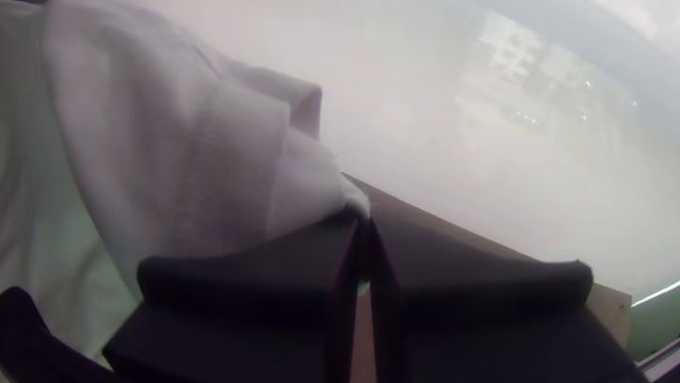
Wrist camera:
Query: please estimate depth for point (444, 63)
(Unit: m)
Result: ~0.319m
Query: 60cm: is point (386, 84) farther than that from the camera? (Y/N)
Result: N
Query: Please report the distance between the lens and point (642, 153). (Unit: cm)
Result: ~26.0cm
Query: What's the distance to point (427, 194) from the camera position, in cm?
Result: ~32.2cm
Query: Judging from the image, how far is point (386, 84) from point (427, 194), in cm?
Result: ~14.4cm
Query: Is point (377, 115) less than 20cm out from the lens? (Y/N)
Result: N
